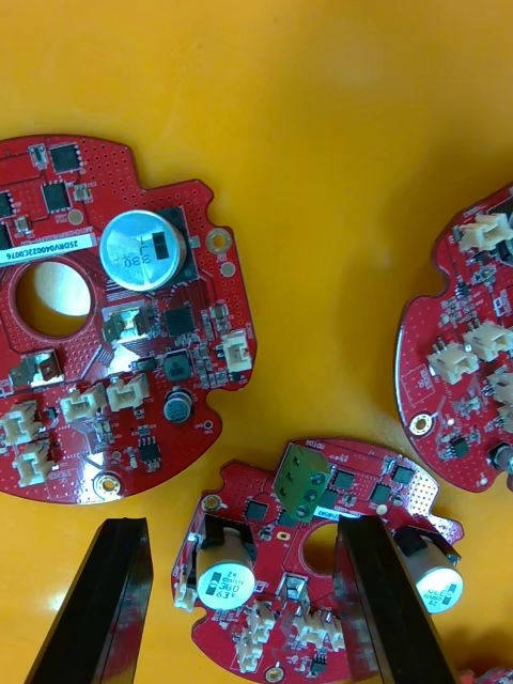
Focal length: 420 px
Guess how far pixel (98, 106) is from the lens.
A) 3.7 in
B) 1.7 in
A
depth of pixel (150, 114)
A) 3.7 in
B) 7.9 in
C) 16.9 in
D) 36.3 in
A
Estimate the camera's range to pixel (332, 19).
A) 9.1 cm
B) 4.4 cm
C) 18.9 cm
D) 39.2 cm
A
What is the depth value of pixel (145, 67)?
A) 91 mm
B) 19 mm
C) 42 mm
A
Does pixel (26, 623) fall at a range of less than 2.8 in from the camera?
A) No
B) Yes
A
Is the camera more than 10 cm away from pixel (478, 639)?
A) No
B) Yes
B
